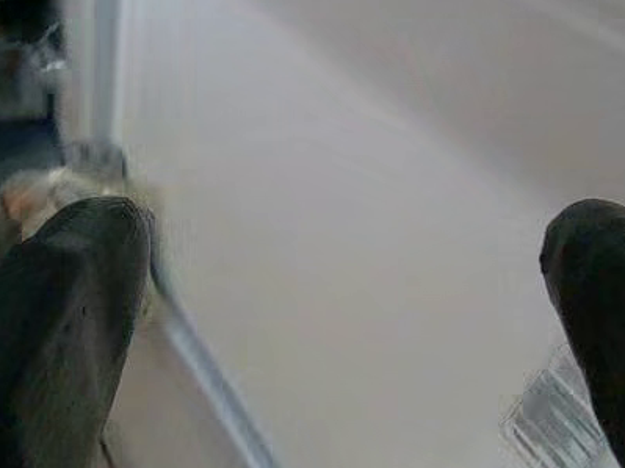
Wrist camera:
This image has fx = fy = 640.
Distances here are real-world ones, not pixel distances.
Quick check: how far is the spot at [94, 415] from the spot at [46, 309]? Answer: about 2.3 centimeters
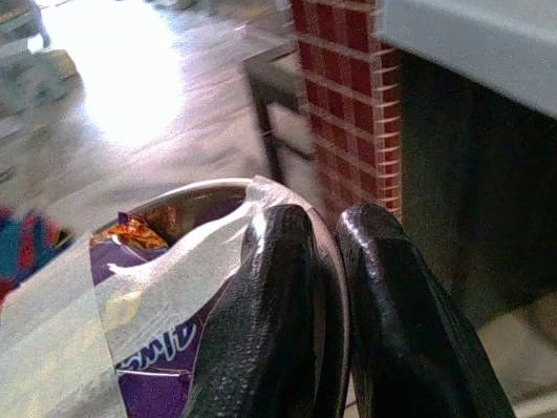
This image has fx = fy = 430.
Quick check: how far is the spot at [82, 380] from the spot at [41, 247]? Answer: about 122.3 centimeters
